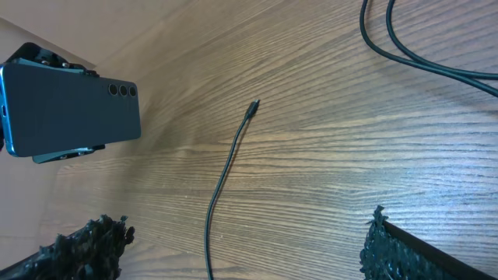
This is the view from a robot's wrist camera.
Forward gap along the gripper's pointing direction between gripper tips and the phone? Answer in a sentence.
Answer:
It's 16.9 cm.
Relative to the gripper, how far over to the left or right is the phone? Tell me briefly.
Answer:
About 17.9 cm to the left.
